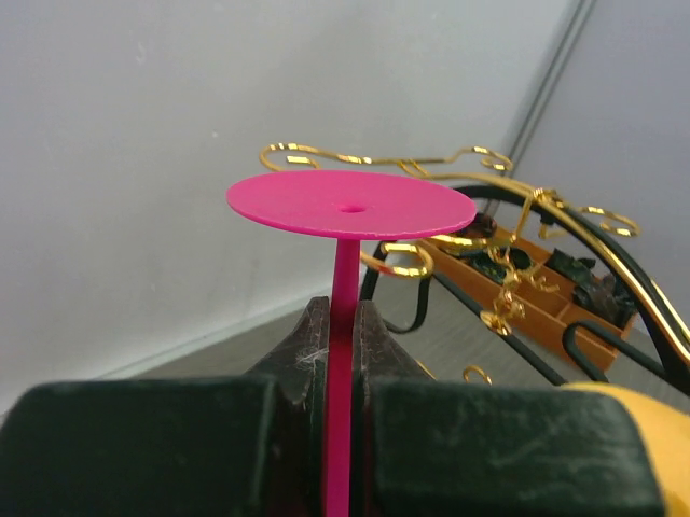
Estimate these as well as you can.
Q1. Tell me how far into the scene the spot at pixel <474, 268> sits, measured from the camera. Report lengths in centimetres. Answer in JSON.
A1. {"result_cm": 70.7}

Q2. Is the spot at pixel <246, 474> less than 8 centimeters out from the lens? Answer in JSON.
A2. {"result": true}

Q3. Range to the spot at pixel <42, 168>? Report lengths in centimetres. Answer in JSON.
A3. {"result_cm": 29.6}

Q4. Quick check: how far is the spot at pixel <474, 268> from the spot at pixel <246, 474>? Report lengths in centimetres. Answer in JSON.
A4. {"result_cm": 71.2}

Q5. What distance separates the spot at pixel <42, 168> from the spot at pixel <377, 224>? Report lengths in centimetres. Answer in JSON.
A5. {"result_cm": 29.6}

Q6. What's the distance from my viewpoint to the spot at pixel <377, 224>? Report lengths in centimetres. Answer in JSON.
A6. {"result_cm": 11.1}

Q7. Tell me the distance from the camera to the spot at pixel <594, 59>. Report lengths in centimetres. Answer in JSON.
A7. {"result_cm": 77.0}

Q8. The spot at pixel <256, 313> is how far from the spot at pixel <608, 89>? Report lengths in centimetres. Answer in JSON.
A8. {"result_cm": 74.3}

